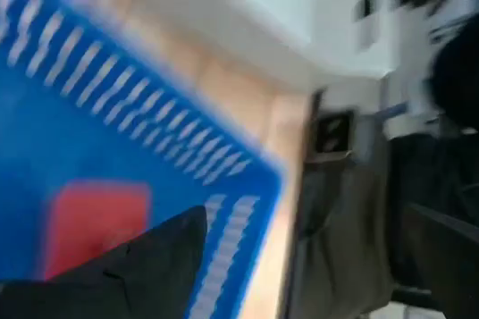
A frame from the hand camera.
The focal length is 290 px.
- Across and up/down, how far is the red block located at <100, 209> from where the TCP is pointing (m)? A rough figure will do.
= left 0.08, up 0.00
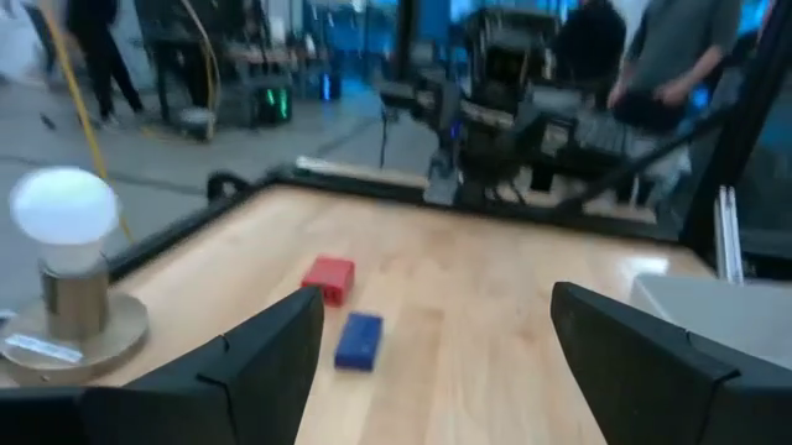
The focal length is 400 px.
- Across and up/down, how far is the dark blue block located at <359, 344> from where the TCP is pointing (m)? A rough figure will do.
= left 0.05, down 0.16
